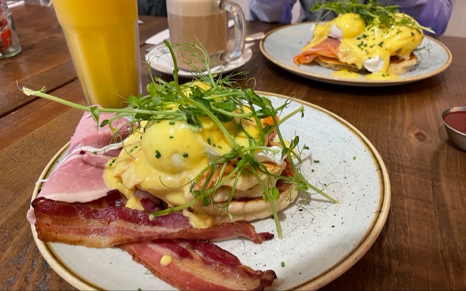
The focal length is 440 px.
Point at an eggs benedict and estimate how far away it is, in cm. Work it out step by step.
Location: (205, 165)
Endpoints: (114, 159), (293, 172)
Apparent size = √((293 − 114)² + (172 − 159)²) = 179 px
Physical size ≈ 12.9 cm
Distance = focal length × physical size / apparent size = 440 × 12.9 / 179 = 31.7 cm
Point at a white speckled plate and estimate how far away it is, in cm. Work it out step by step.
Location: (303, 220)
Endpoints: (65, 279), (389, 184)
Apparent size = √((389 − 65)² + (279 − 184)²) = 338 px
Physical size ≈ 23.5 cm
Distance = focal length × physical size / apparent size = 440 × 23.5 / 338 = 30.6 cm
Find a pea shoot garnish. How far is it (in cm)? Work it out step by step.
Location: (220, 112)
Endpoints: (24, 87), (334, 201)
Apparent size = √((334 − 24)² + (201 − 87)²) = 330 px
Physical size ≈ 24.3 cm
Distance = focal length × physical size / apparent size = 440 × 24.3 / 330 = 32.4 cm
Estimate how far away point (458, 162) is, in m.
0.39
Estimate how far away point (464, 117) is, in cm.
43.6
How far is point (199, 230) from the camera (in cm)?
30.4
